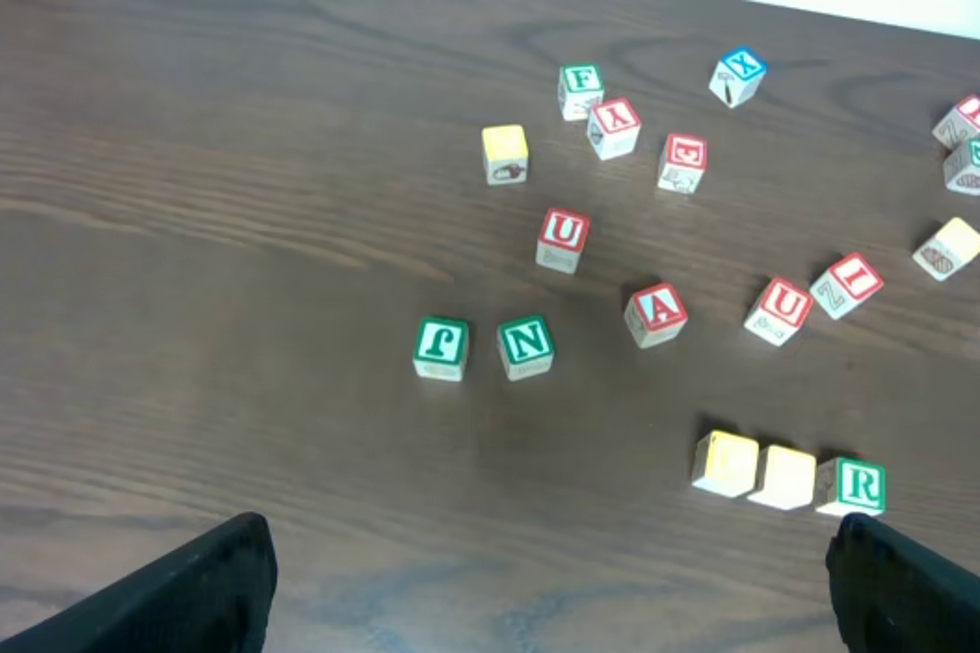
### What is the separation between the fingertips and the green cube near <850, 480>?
330 mm

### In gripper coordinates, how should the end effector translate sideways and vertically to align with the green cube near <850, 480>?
184 mm right and 167 mm down

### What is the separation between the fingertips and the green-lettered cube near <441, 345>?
290 mm

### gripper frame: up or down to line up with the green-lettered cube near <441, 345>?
down

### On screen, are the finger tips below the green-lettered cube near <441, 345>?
yes

